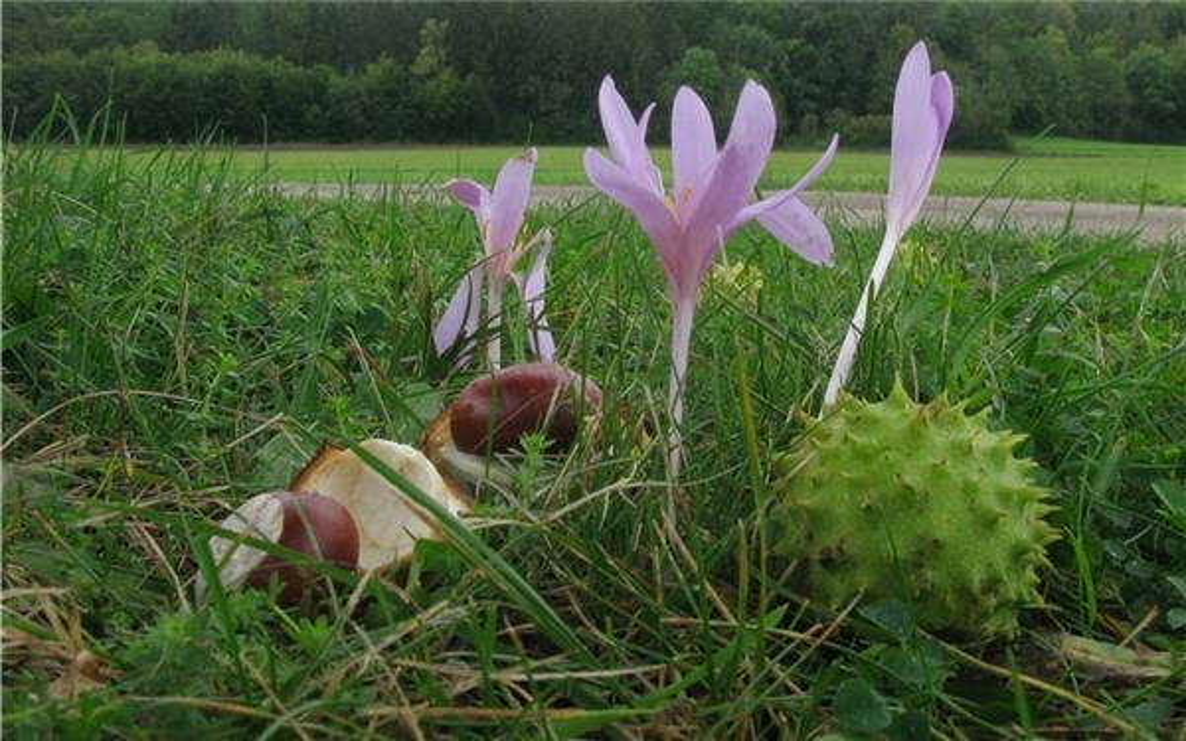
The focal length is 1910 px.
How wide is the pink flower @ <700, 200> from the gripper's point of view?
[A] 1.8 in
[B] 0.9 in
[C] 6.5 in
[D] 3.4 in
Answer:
A
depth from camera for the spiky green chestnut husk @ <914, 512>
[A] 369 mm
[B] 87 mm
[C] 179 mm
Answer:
A
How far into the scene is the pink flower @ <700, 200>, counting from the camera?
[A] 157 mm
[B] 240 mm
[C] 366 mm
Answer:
C
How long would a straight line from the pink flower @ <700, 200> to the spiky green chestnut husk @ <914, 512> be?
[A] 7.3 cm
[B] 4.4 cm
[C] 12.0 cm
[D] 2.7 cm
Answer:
A
